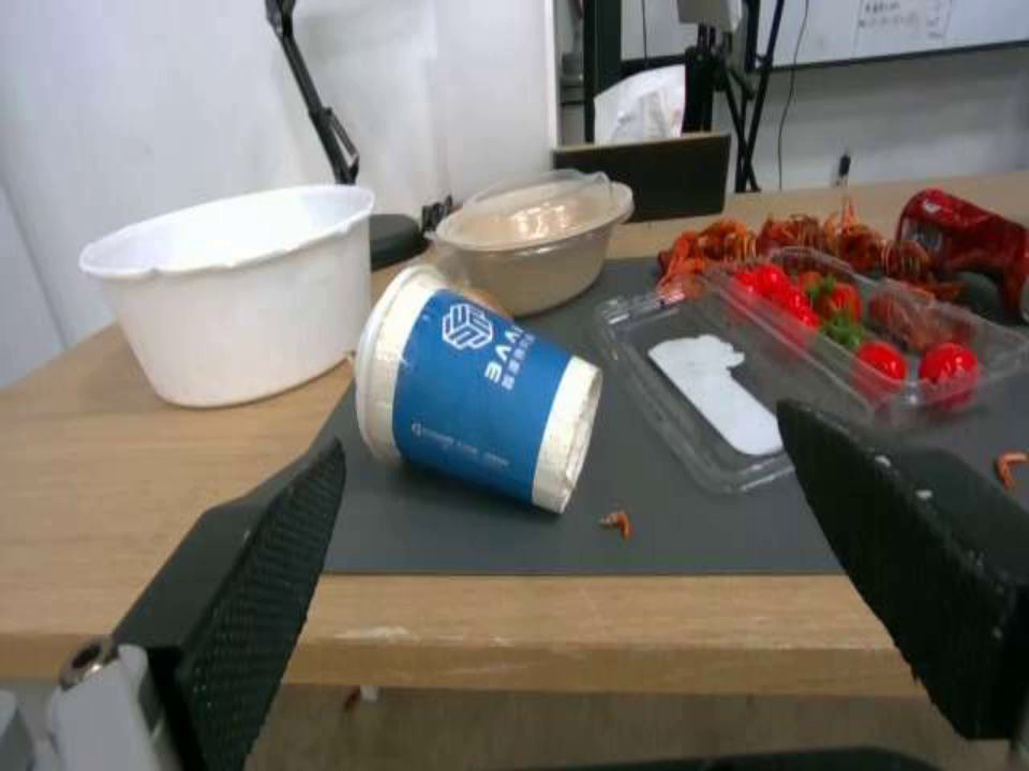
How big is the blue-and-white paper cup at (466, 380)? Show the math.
Physical span ≈ 13.1 cm
Edge pixels: (358, 348), (592, 419)
Span in pixels = √((592 − 358)² + (419 − 348)²) = 245 px
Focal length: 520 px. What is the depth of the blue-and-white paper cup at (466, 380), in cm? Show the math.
Distance from the camera = focal length × physical span / span in pixels = 520 × 13.1 / 245 = 27.8 cm
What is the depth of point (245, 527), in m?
0.083
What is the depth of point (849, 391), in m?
0.309
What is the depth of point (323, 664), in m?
0.237
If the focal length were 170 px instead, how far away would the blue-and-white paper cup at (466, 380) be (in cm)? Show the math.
Distance from the camera = focal length × physical span / span in pixels = 170 × 13.1 / 245 = 9.1 cm
